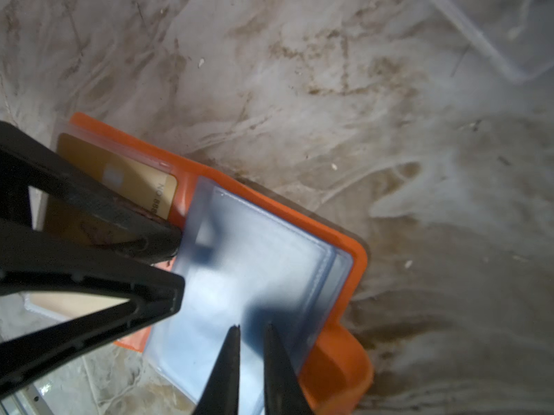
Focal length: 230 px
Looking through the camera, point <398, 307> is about 8.7cm away.
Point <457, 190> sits 8.0cm from the camera.
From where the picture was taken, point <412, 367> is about 8.7cm away.
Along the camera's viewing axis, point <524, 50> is 7.3cm out.
